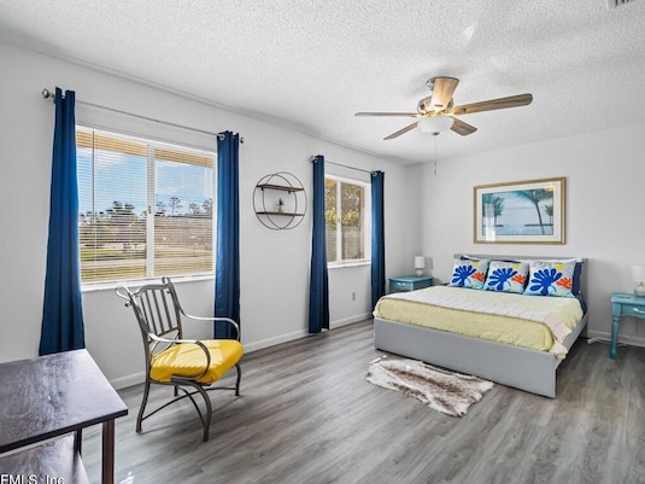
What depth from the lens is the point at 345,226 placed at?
5298 millimetres

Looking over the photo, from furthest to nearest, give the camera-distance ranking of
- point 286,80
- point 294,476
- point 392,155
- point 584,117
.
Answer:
point 392,155
point 584,117
point 286,80
point 294,476

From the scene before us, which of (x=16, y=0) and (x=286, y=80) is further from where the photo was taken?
(x=286, y=80)

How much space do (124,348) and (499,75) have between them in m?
3.89

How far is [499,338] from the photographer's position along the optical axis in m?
3.04

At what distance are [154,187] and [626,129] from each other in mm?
5406

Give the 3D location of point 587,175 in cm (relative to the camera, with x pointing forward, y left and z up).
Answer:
(450, -342, 85)

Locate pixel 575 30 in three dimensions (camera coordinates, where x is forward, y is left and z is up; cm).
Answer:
(226, -163, 136)

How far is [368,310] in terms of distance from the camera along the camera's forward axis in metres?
5.50

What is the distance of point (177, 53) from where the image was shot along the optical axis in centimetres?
255

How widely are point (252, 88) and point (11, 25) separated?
1.66 meters

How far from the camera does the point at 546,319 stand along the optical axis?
2917 mm

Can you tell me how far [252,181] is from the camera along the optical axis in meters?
3.85

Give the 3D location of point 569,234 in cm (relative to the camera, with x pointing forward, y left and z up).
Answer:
(466, -330, 9)

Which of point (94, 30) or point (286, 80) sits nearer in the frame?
point (94, 30)

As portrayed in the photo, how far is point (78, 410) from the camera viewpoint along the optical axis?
45.2 inches

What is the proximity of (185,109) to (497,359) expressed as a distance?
12.1 feet

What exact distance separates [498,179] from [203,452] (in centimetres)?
512

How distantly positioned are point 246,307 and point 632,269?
438 cm

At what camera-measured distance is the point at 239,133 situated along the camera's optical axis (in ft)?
12.2

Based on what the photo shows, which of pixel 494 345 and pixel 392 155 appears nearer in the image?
pixel 494 345

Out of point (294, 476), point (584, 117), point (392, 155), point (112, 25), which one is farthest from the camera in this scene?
point (392, 155)

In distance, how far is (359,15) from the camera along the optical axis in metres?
2.11
